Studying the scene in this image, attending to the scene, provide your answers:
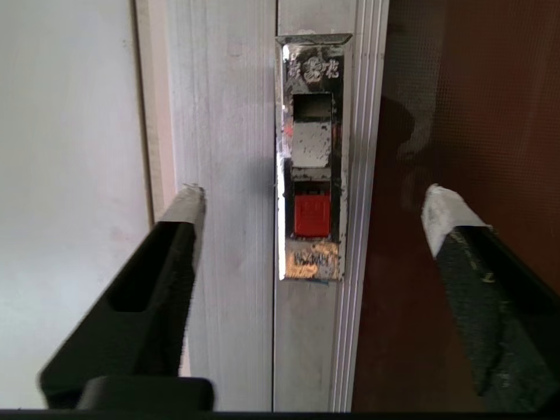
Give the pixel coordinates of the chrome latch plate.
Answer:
[312,158]

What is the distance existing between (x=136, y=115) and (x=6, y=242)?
0.202 m

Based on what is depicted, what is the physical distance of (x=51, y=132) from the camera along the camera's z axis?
13.31 inches

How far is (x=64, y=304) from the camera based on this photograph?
0.401 m

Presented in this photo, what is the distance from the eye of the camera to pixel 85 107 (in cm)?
32.6

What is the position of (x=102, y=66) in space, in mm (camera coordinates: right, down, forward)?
(-147, -119, 312)

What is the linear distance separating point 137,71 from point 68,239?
0.181m

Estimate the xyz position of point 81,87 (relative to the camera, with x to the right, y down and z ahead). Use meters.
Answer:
(-0.169, -0.104, 0.321)

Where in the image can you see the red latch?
(312, 214)

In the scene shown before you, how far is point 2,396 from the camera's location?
0.453 meters

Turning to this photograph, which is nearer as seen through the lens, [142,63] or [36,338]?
[142,63]

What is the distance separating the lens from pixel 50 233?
0.374m

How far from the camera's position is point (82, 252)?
1.241 ft

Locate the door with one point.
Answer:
[493,175]

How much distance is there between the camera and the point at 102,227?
36.6 cm

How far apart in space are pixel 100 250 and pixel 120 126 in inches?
5.06

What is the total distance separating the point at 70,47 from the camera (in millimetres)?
310

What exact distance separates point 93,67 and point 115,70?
19 mm
